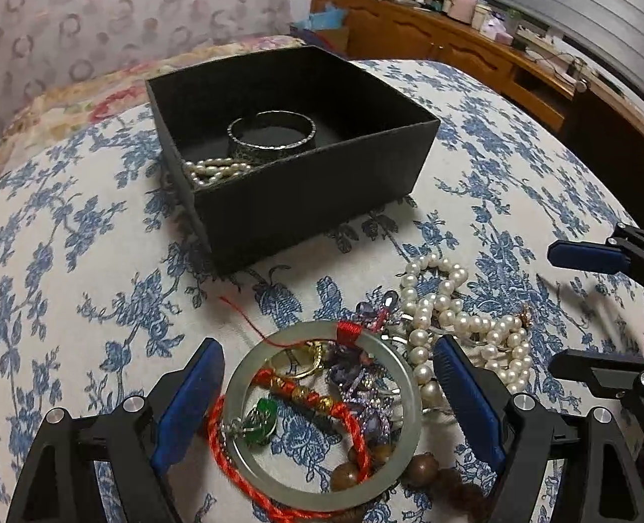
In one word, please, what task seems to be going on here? Sorting
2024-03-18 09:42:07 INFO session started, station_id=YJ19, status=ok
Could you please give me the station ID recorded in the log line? YJ19
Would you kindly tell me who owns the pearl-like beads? Can't tell from the photo
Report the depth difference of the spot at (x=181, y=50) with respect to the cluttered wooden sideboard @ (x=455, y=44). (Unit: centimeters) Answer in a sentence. I'd say 41.5 cm.
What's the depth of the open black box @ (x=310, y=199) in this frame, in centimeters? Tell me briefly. 13.1 cm or so.
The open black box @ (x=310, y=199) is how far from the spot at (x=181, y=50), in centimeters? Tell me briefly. ~206.0 cm
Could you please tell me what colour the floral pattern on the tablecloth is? Blue
